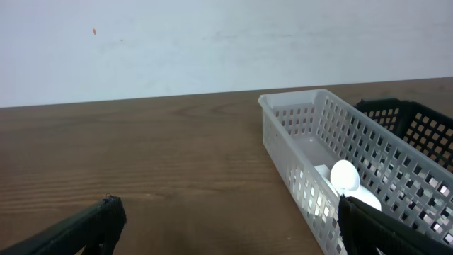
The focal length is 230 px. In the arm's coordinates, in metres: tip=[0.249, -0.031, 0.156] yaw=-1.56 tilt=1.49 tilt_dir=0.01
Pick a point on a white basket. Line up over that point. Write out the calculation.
White basket: pixel (354, 142)
Where the gripper would land: below the picture
Error right in the picture ≈ 0.184 m
Error up in the picture ≈ 0.209 m
Picture right, in the arm's axes = (cos(yaw), sin(yaw)) = (cos(-1.56), sin(-1.56)) = (0.011, -1.000)
Picture up, in the arm's axes = (-sin(yaw), cos(yaw)) = (1.000, 0.011)
Move = error right × picture right + error up × picture up = 0.184 × (0.011, -1.000) + 0.209 × (1.000, 0.011) = (0.211, -0.182) m
New position = tip + move = (0.249, -0.031) + (0.211, -0.182) = (0.460, -0.213) m
Length of the move = √(0.211² + (-0.182)²) = 0.279 m
Lined up to begin with (within 0.02 m)? 0.279 ≥ 0.02, so no
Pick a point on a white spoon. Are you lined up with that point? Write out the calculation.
White spoon: pixel (345, 176)
Where the gripper would land: below the picture
Error right in the picture ≈ 0.155 m
Error up in the picture ≈ 0.160 m
Picture right, in the arm's axes = (cos(yaw), sin(yaw)) = (cos(-1.56), sin(-1.56)) = (0.011, -1.000)
Picture up, in the arm's axes = (-sin(yaw), cos(yaw)) = (1.000, 0.011)
Move = error right × picture right + error up × picture up = 0.155 × (0.011, -1.000) + 0.160 × (1.000, 0.011) = (0.162, -0.153) m
New position = tip + move = (0.249, -0.031) + (0.162, -0.153) = (0.411, -0.184) m
Length of the move = √(0.162² + (-0.153)²) = 0.223 m
Lined up (within 0.02 m)? 0.223 ≥ 0.02, so no
